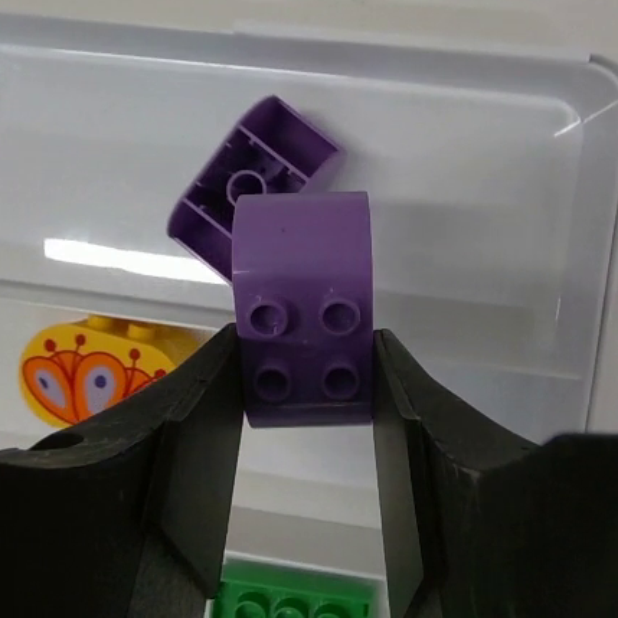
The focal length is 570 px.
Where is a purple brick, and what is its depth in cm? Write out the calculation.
Pixel: (304, 247)
Edges: (300, 194), (306, 424)
Size in pixels = sqrt((306 - 300)^2 + (424 - 194)^2) = 230 px
True size: about 5.6 cm
Distance from the camera = focal length * true size / size in pixels = 570 * 5.6 / 230 = 13.9 cm
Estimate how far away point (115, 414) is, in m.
0.088
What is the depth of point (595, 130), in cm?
20.5
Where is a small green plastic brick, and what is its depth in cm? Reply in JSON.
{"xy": [252, 589], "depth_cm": 22.1}
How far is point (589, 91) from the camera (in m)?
0.195
